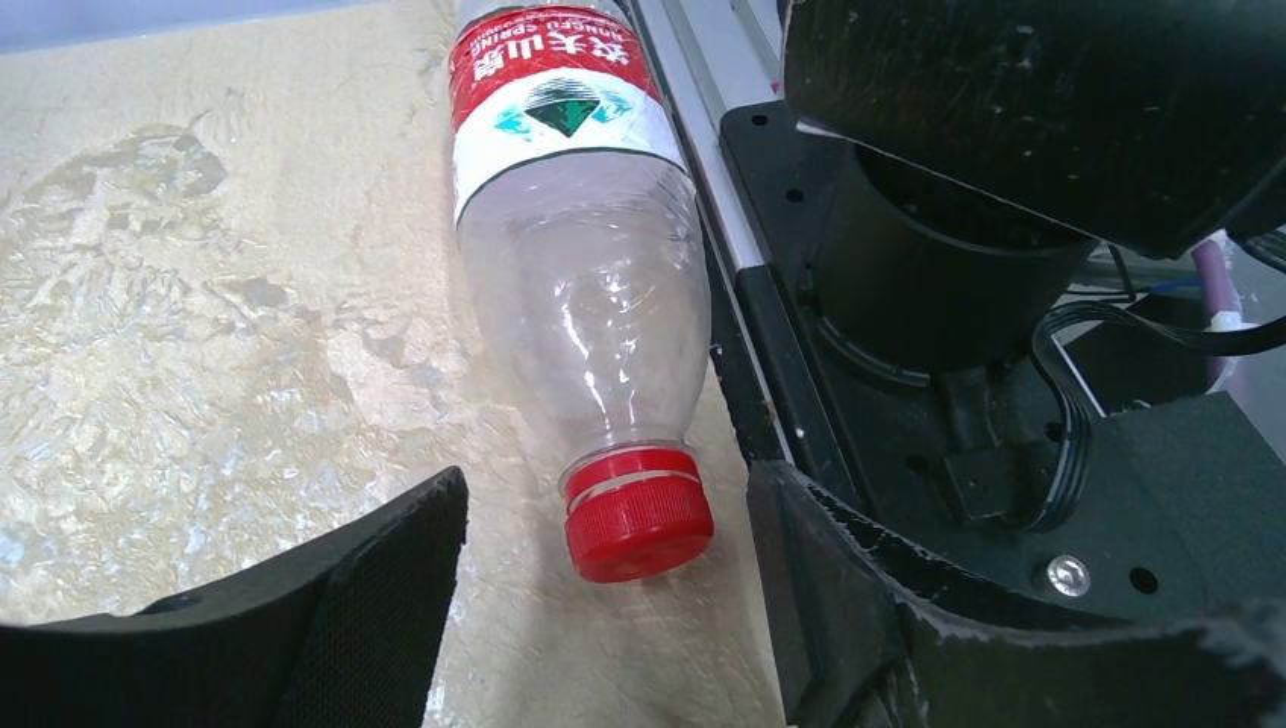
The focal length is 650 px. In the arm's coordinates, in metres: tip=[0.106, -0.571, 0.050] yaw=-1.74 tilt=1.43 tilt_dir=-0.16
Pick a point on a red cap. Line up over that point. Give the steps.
Red cap: at (640, 527)
Where the gripper would land: (617, 476)
Gap right in the image: about 0.006 m
Gap up in the image: about -0.015 m
Image right, in the arm's axes = (cos(yaw), sin(yaw)) = (cos(-1.74), sin(-1.74)) = (-0.168, -0.986)
Image up, in the arm's axes = (-sin(yaw), cos(yaw)) = (0.986, -0.168)
Move = gap right * image right + gap up * image up = 0.006 * (-0.168, -0.986) + (-0.015) * (0.986, -0.168) = (-0.016, -0.003) m
Target = tip + move = (0.106, -0.571) + (-0.016, -0.003) = (0.090, -0.574) m
Distance to move = sqrt((-0.016)^2 + (-0.003)^2) = 0.016 m
Already lined up (within 0.02 m)? 0.016 < 0.02, so yes
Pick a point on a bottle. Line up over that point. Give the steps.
Bottle: at (578, 228)
Where the gripper would land: (617, 476)
Gap right in the image: about -0.010 m
Gap up in the image: about 0.060 m
Image right, in the arm's axes = (cos(yaw), sin(yaw)) = (cos(-1.74), sin(-1.74)) = (-0.168, -0.986)
Image up, in the arm's axes = (-sin(yaw), cos(yaw)) = (0.986, -0.168)
Move = gap right * image right + gap up * image up = -0.010 * (-0.168, -0.986) + 0.060 * (0.986, -0.168) = (0.061, 0.000) m
Target = tip + move = (0.106, -0.571) + (0.061, 0.000) = (0.167, -0.571) m
Distance to move = sqrt(0.061^2 + 0.000^2) = 0.061 m
Already lined up (within 0.02 m)? 0.061 >= 0.02, so no
